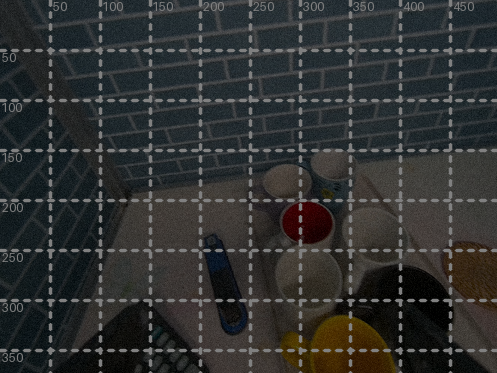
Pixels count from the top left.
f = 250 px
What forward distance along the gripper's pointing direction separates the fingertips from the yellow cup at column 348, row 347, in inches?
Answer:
4.3 in
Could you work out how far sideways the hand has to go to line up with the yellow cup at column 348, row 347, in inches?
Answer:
3.8 in to the right
